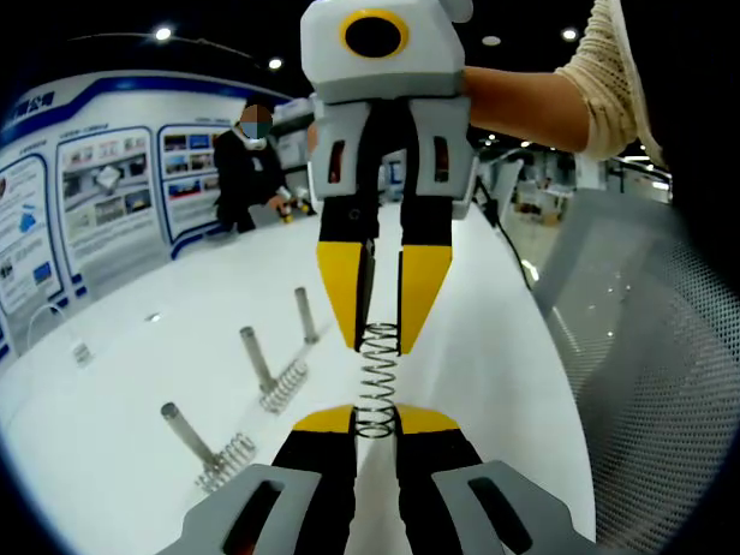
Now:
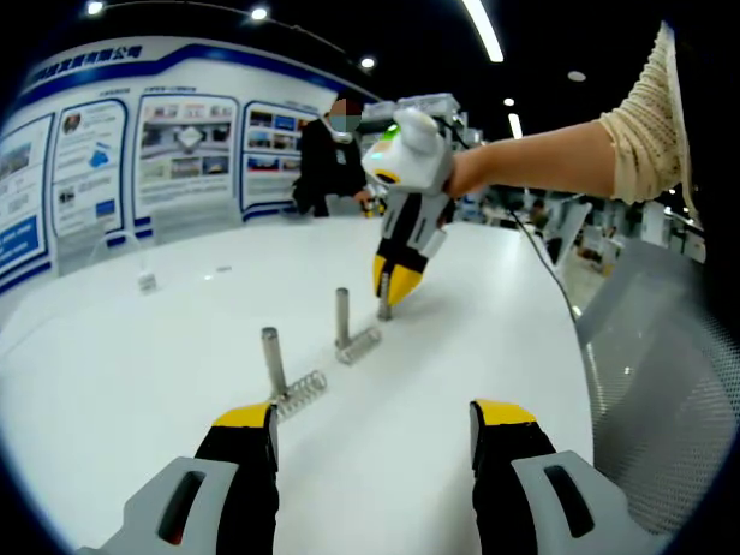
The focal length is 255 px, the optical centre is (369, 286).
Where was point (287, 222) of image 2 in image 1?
[213, 245]
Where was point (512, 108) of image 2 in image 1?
hidden
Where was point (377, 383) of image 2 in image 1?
hidden
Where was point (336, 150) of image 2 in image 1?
[252, 158]
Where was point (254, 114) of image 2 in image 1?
[167, 139]
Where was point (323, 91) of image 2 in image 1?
[233, 101]
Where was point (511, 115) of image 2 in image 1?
hidden
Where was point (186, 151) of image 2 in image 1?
[107, 193]
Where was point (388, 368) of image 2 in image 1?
[323, 405]
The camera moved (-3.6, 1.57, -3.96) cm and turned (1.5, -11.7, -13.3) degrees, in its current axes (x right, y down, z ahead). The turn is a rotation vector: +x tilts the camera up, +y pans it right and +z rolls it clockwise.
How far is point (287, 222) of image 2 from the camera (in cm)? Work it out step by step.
Same point in image 1: (213, 245)
Lens distortion: too large to triangulate
Depth: about 105.2 cm
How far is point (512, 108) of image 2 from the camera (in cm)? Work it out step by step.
Same point in image 1: hidden, so can't triangulate
Depth: about 305.0 cm
